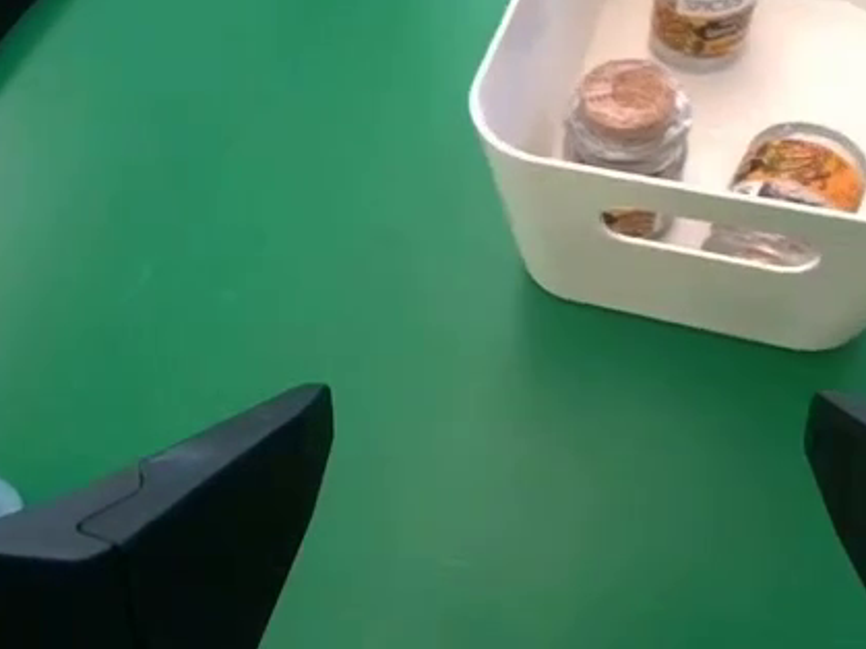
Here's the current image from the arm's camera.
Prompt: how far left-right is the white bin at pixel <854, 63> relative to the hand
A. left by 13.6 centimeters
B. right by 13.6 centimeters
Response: B

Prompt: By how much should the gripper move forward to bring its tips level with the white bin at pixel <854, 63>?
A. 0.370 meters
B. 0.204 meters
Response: B

